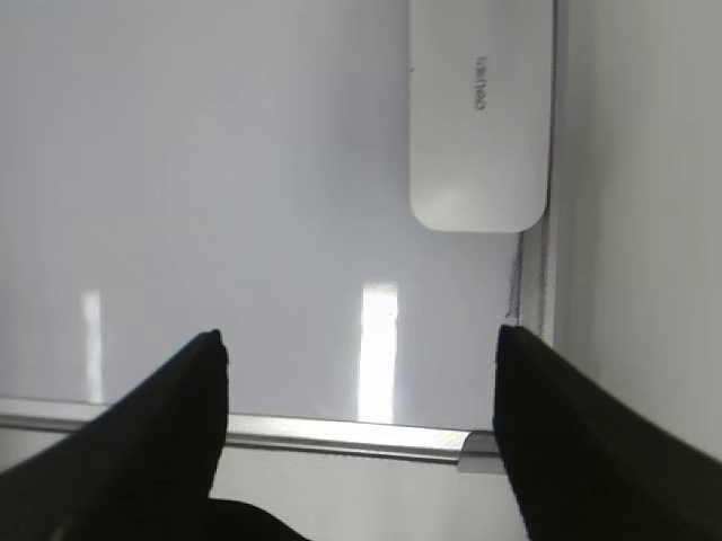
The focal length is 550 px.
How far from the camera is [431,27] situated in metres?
0.259

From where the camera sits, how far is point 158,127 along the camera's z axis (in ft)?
0.960

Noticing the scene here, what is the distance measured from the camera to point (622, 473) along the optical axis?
0.225 ft

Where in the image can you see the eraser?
[482,100]

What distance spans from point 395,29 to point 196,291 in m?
0.171

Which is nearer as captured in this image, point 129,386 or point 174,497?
point 174,497

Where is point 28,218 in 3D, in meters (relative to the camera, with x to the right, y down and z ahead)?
(-0.183, -0.018, 0.306)

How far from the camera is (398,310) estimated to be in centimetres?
28.7

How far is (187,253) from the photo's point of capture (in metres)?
0.298

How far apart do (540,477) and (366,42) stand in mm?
235

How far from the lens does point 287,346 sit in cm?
29.6

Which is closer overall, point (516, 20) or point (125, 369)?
point (516, 20)

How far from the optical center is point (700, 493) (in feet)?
0.209

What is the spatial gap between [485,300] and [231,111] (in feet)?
0.535

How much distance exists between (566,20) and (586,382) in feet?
0.752

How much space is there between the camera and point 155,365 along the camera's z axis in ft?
1.006

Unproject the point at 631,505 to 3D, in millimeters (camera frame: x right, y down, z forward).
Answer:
(31, 29, 64)
